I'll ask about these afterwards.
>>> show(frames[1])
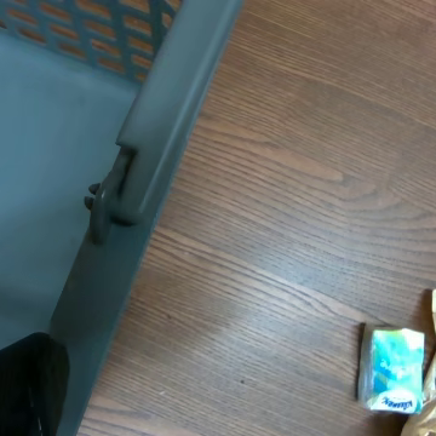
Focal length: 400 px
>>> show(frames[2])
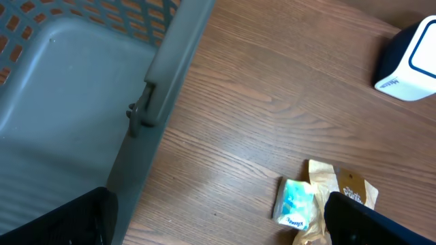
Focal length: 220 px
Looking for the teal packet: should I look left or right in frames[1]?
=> Right
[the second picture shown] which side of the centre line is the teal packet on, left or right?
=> Right
